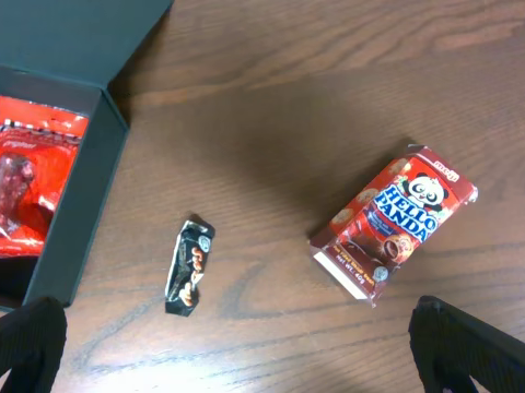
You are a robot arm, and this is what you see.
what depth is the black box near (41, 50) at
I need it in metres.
0.295 m

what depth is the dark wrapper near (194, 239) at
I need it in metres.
0.318 m

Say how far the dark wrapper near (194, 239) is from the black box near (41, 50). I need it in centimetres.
20.6 cm

